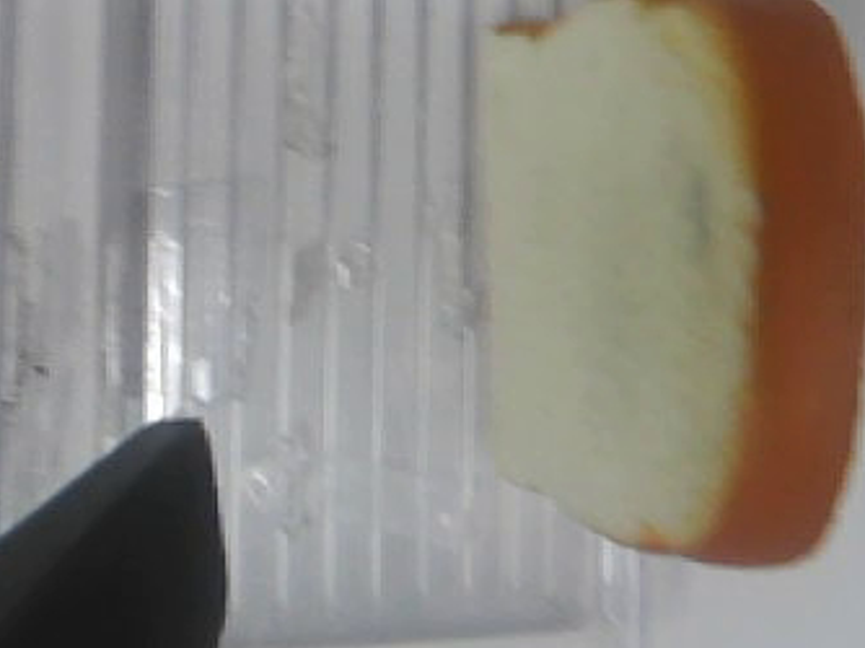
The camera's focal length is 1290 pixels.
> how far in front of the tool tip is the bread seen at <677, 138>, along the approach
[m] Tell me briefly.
0.099 metres from the fingertips.
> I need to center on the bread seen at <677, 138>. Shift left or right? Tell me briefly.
Right, as far as I can tell.
